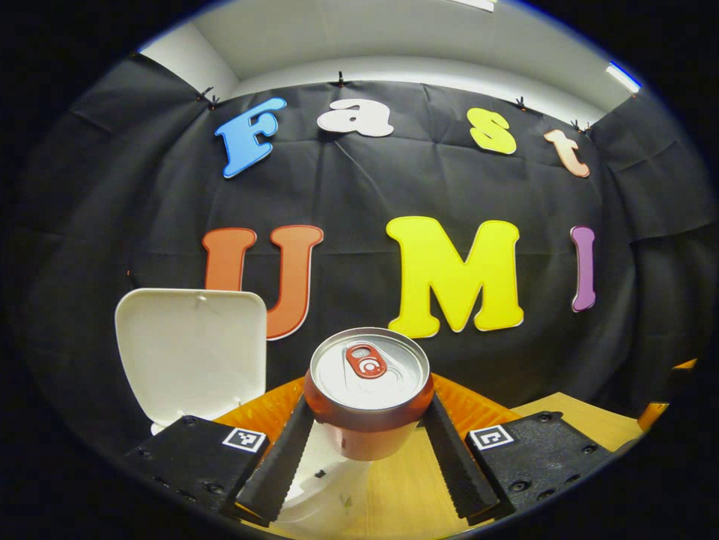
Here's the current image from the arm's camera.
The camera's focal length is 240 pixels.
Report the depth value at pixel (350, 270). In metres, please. 0.522
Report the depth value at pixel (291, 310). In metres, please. 0.507
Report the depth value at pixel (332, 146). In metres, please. 0.591
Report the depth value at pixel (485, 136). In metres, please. 0.594
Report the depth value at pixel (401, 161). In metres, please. 0.577
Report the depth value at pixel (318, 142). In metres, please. 0.595
